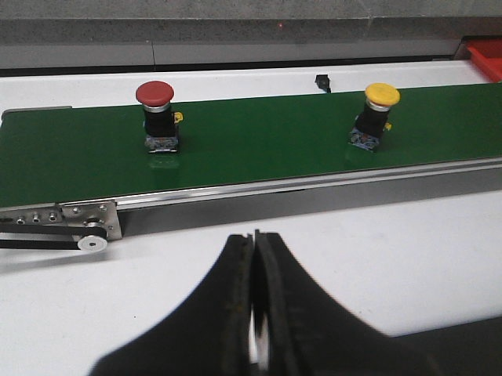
**will need to grip the red button at 154,93, how wide is it
[centimeters]**
3.6 centimeters

**Who's closer to the camera, the red tray at 485,50 or the red button at 154,93?**
The red button

**Please estimate how far the red tray at 485,50 lies from the red button at 154,93. [centimeters]**
69.8 centimeters

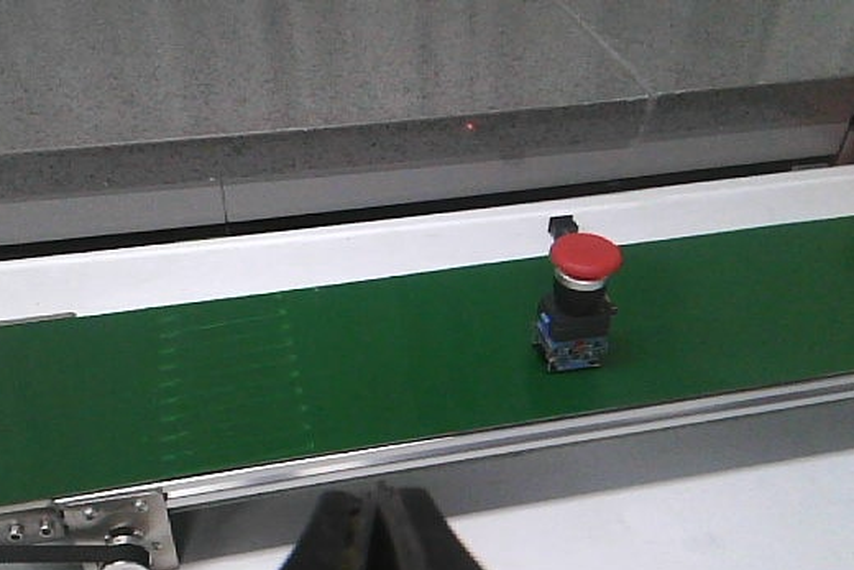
**Please estimate how far the red button at 585,255 lies from the green conveyor belt at 69,406. [centimeters]**
29.5 centimeters

